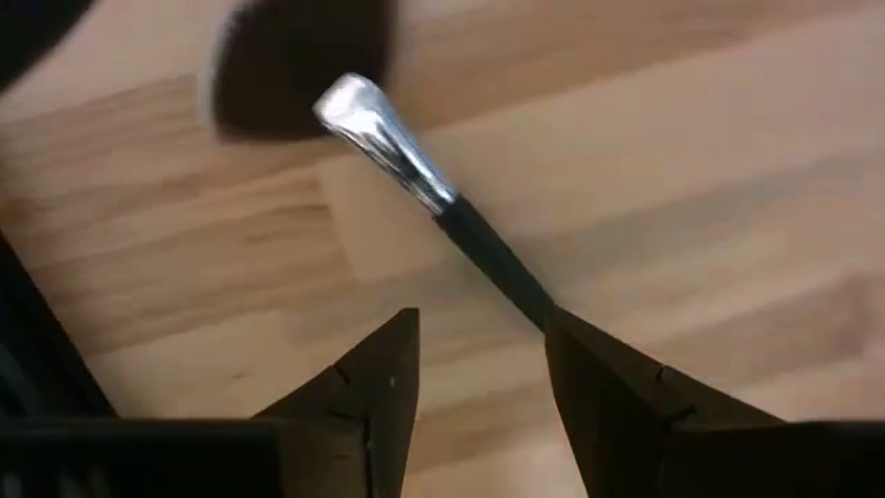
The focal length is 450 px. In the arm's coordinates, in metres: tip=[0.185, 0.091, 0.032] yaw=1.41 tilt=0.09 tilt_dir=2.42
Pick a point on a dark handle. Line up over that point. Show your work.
Dark handle: at (462, 222)
Where the gripper would land: (468, 271)
Gap right in the image: about -0.003 m
Gap up in the image: about 0.019 m
Image right, in the arm's axes = (cos(yaw), sin(yaw)) = (cos(1.41), sin(1.41)) = (0.160, 0.987)
Image up, in the arm's axes = (-sin(yaw), cos(yaw)) = (-0.987, 0.160)
Move = gap right * image right + gap up * image up = -0.003 * (0.160, 0.987) + 0.019 * (-0.987, 0.160) = (-0.019, 0.000) m
New position = tip + move = (0.185, 0.091) + (-0.019, 0.000) = (0.166, 0.091) m
Distance to move = sqrt((-0.019)^2 + 0.000^2) = 0.019 m
Lined up to begin with (within 0.02 m)? 0.019 < 0.02, so yes
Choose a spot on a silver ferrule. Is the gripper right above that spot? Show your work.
Silver ferrule: at (354, 111)
Where the gripper would land: (468, 271)
Gap right in the image: about -0.035 m
Gap up in the image: about 0.053 m
Image right, in the arm's axes = (cos(yaw), sin(yaw)) = (cos(1.41), sin(1.41)) = (0.160, 0.987)
Image up, in the arm's axes = (-sin(yaw), cos(yaw)) = (-0.987, 0.160)
Move = gap right * image right + gap up * image up = -0.035 * (0.160, 0.987) + 0.053 * (-0.987, 0.160) = (-0.058, -0.026) m
New position = tip + move = (0.185, 0.091) + (-0.058, -0.026) = (0.127, 0.065) m
Distance to move = sqrt((-0.058)^2 + (-0.026)^2) = 0.064 m
Lined up (within 0.02 m)? 0.064 >= 0.02, so no
